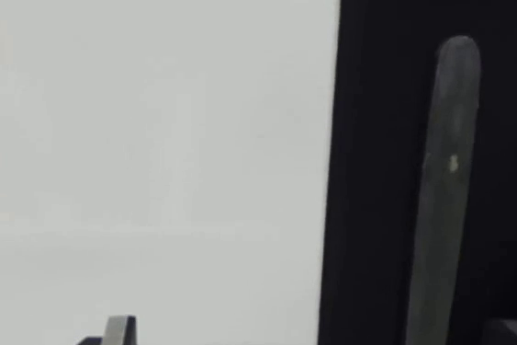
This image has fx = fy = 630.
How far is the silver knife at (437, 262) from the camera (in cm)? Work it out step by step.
Real size ≈ 1.4 cm
Edges: (412, 259), (457, 265)
Apparent size = √((457 - 412)² + (265 - 259)²) = 45 px
Depth = focal length · real size / apparent size = 630 · 1.4 / 45 = 19.6 cm
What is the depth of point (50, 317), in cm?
18.4
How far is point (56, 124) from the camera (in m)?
0.169
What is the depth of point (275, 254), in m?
0.186
